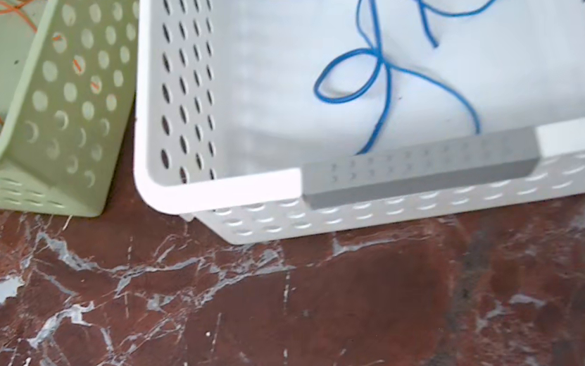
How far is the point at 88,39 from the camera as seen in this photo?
264 millimetres

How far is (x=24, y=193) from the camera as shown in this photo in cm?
25.7

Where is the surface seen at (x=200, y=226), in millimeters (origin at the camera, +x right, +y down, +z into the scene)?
(-51, 25, 267)

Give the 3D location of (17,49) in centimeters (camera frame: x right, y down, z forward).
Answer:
(-18.8, -8.2, 35.0)

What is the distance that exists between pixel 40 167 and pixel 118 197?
0.196ft

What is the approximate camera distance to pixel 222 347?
0.779 feet

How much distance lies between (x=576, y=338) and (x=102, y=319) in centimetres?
23.9

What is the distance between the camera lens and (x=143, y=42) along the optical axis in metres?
0.210

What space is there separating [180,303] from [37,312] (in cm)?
8.8

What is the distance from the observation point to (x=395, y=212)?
227 millimetres

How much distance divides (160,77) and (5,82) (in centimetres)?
18.8

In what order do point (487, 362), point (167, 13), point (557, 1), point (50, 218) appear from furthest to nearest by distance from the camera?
point (50, 218) > point (557, 1) > point (167, 13) > point (487, 362)

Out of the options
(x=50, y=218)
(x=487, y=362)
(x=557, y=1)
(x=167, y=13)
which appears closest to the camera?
(x=487, y=362)

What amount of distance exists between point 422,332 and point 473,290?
3.1 centimetres

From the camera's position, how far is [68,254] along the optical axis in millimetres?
280

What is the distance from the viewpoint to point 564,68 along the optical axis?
0.250 meters

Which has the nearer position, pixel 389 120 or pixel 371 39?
pixel 389 120

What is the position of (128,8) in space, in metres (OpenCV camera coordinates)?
(-0.094, -0.091, 0.296)

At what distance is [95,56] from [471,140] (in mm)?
201

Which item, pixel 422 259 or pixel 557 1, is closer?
pixel 422 259

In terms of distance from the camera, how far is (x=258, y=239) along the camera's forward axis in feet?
0.810

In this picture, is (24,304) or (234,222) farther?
(24,304)

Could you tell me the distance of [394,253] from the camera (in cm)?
23.7
